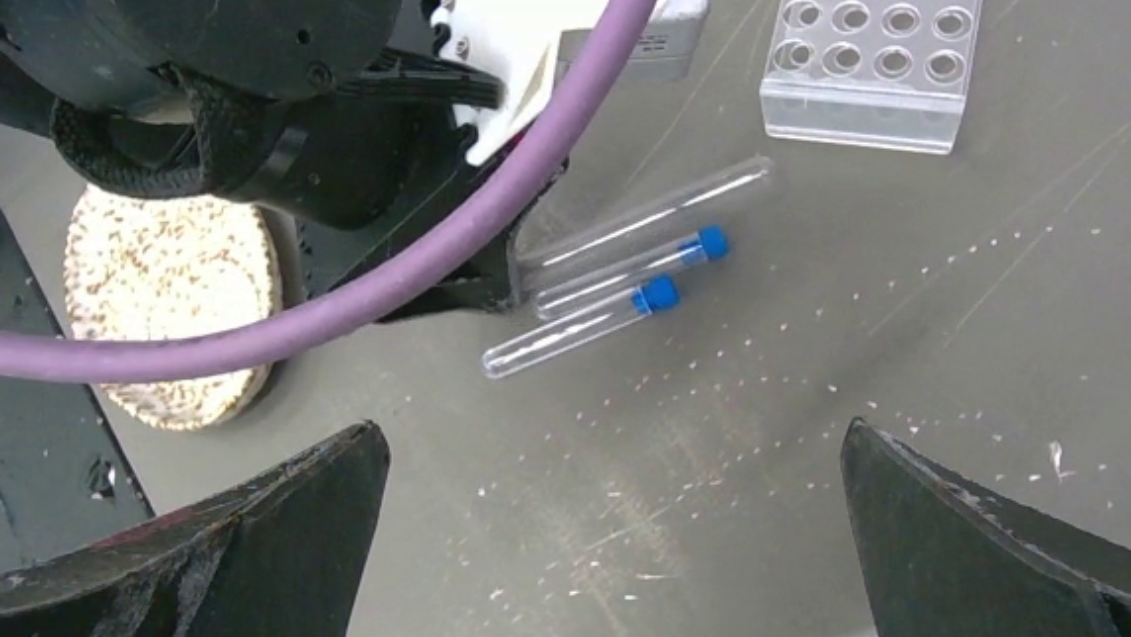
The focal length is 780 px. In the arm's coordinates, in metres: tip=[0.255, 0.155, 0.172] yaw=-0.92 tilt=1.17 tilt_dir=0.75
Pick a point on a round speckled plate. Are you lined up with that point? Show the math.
Round speckled plate: at (155, 268)
Going straight down, the gripper lands at: (710, 506)
Gap right in the image ~ -0.277 m
Gap up in the image ~ 0.119 m
Image right, in the arm's axes = (cos(yaw), sin(yaw)) = (cos(-0.92), sin(-0.92)) = (0.606, -0.796)
Image up, in the arm's axes = (-sin(yaw), cos(yaw)) = (0.796, 0.606)
Move = gap right * image right + gap up * image up = -0.277 * (0.606, -0.796) + 0.119 * (0.796, 0.606) = (-0.073, 0.293) m
Goal = tip + move = (0.255, 0.155) + (-0.073, 0.293) = (0.182, 0.448) m
Distance to move = sqrt((-0.073)**2 + 0.293**2) = 0.302 m
Lined up (within 0.02 m)? 0.302 >= 0.02, so no
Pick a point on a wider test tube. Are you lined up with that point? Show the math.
Wider test tube: at (704, 202)
Going straight down, the gripper lands at: (710, 506)
Gap right in the image ~ 0.001 m
Gap up in the image ~ 0.126 m
Image right, in the arm's axes = (cos(yaw), sin(yaw)) = (cos(-0.92), sin(-0.92)) = (0.606, -0.796)
Image up, in the arm's axes = (-sin(yaw), cos(yaw)) = (0.796, 0.606)
Move = gap right * image right + gap up * image up = 0.001 * (0.606, -0.796) + 0.126 * (0.796, 0.606) = (0.101, 0.076) m
Goal = tip + move = (0.255, 0.155) + (0.101, 0.076) = (0.356, 0.231) m
Distance to move = sqrt(0.101**2 + 0.076**2) = 0.126 m
Lined up (within 0.02 m)? 0.126 >= 0.02, so no
